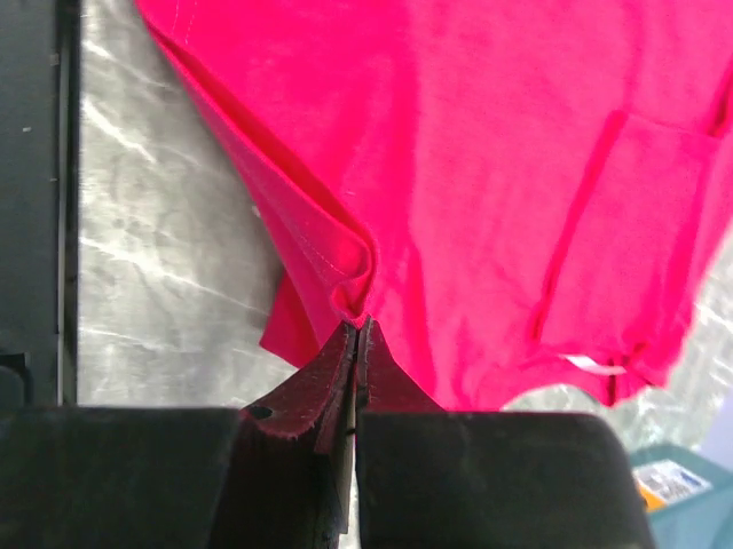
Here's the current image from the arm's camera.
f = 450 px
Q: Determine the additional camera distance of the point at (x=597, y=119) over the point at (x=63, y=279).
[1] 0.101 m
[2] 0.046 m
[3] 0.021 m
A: 1
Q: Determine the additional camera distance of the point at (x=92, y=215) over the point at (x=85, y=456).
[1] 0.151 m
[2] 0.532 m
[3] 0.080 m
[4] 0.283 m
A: 1
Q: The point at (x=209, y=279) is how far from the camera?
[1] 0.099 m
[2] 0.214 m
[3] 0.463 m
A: 2
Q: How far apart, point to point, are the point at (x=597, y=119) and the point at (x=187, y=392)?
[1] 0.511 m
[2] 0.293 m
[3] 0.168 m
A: 2
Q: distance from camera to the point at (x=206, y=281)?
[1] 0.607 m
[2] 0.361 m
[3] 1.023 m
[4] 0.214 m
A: 4
